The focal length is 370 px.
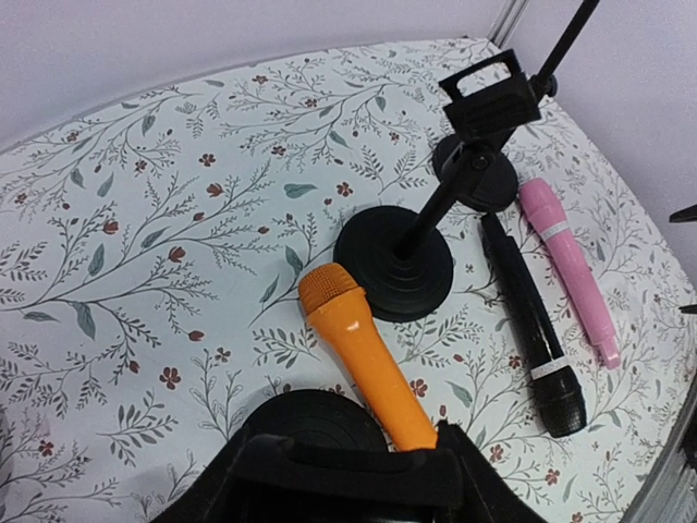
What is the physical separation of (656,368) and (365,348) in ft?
1.354

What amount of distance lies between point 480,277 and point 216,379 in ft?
0.855

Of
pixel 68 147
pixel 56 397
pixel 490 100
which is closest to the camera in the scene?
pixel 490 100

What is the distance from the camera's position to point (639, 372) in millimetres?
344

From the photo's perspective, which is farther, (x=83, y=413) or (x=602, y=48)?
(x=602, y=48)

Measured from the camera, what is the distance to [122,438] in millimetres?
221

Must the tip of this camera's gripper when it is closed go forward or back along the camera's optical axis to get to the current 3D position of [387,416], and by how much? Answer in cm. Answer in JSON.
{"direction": "forward", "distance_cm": 15.3}

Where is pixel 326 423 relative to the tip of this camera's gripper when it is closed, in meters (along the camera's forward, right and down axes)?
(0.149, -0.014, 0.065)

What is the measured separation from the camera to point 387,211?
0.342 metres

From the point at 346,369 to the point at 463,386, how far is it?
0.110 metres

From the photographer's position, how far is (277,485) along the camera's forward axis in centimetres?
6.2

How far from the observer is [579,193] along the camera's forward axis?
1.504ft

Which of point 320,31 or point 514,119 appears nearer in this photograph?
point 514,119

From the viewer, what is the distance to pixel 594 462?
0.283 metres

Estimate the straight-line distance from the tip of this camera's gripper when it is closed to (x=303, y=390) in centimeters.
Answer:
16.8

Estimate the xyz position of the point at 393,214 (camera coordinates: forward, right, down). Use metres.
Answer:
(0.343, 0.045, -0.039)

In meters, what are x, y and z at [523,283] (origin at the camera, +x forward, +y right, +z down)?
(0.323, 0.168, 0.026)

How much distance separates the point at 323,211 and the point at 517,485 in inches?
12.30

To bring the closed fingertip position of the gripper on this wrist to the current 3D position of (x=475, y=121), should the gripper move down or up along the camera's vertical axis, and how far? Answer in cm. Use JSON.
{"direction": "up", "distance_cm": 11.7}

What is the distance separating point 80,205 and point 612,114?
2.648ft

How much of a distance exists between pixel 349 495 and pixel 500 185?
401 mm

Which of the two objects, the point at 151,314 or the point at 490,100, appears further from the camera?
the point at 151,314

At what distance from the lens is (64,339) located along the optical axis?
0.241m

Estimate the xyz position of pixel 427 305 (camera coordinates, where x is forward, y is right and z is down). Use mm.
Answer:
(311, 70, 42)

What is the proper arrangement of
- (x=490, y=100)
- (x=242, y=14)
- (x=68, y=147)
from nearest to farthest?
(x=490, y=100) → (x=68, y=147) → (x=242, y=14)

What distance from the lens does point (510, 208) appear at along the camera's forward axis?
1.333 feet

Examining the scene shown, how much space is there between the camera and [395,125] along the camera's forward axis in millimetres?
426
